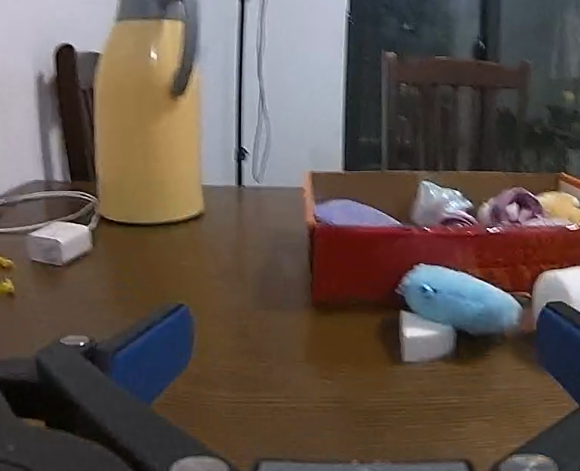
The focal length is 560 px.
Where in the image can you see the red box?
(468, 262)

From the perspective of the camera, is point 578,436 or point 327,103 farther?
point 327,103

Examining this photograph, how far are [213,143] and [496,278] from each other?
1835mm

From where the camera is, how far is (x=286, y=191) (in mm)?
861

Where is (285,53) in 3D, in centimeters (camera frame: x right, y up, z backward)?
(-2.8, 69.2, -206.4)

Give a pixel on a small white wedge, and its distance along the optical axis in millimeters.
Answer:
(424, 335), 375 millimeters

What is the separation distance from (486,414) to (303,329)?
0.533ft

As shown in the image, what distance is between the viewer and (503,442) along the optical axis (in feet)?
0.93

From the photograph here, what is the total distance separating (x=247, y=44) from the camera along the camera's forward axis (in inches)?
79.96

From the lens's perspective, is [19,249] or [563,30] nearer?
[19,249]

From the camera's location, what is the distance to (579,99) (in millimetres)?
2180

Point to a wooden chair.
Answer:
(456, 112)

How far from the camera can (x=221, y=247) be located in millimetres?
608

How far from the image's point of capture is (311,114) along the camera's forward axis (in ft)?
7.00

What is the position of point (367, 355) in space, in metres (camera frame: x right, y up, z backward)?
(0.053, -0.086, -0.389)

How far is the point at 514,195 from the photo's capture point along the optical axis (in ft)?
1.81

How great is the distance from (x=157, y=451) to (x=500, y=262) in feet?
1.40

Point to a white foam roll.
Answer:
[571, 296]

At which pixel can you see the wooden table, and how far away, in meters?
(249, 262), 0.567 meters

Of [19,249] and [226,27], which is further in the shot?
[226,27]

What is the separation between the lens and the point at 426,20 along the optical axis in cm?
213.8

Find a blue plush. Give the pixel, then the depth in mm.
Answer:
(460, 300), 379 mm

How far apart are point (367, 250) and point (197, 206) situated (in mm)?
330
